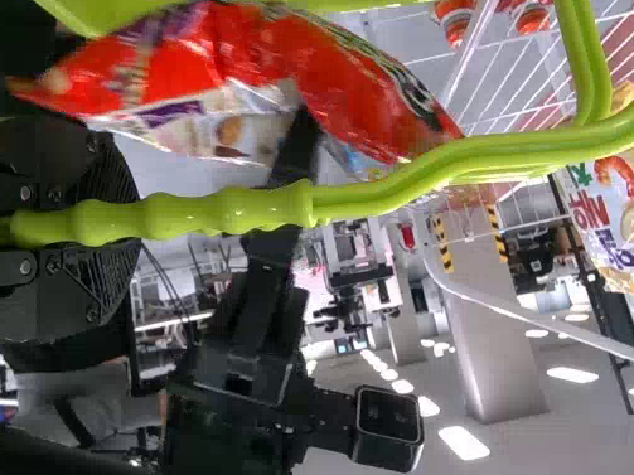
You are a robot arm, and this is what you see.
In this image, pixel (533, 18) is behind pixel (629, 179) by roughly eight centimetres.
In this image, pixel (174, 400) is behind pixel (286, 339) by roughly seven centimetres.
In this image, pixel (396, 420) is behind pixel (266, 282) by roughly six centimetres.
